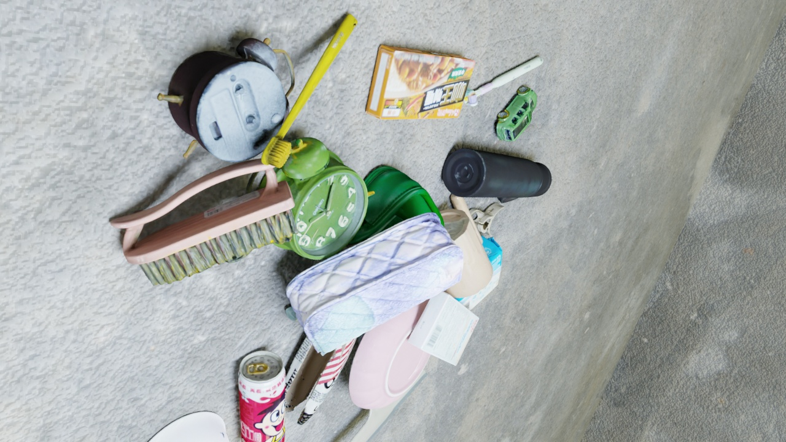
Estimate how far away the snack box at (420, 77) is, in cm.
65.7
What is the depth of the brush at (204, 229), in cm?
47.4
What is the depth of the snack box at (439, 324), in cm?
82.6
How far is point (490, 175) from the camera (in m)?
0.83
